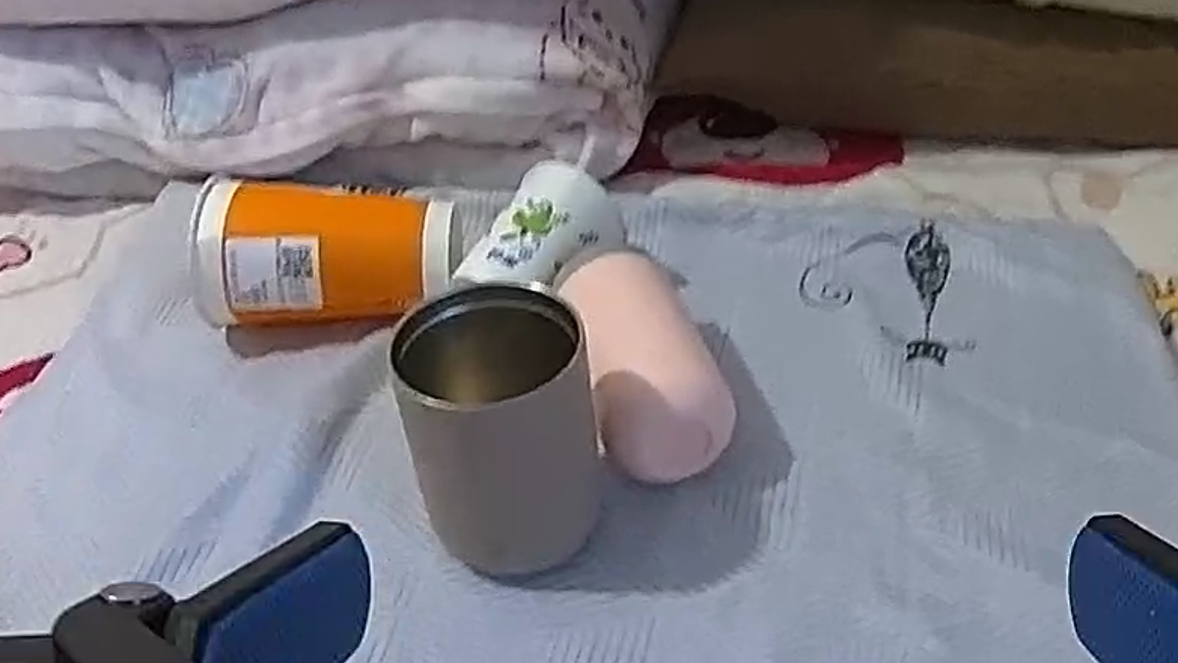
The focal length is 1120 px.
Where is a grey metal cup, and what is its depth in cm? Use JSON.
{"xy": [488, 363], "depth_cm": 44.1}
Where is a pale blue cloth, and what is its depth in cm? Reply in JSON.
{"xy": [815, 642], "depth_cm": 43.0}
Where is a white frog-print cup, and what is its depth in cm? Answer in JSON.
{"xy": [564, 214], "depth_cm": 56.3}
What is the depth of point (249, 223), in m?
0.54
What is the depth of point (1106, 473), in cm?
50.0
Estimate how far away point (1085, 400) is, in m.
0.54
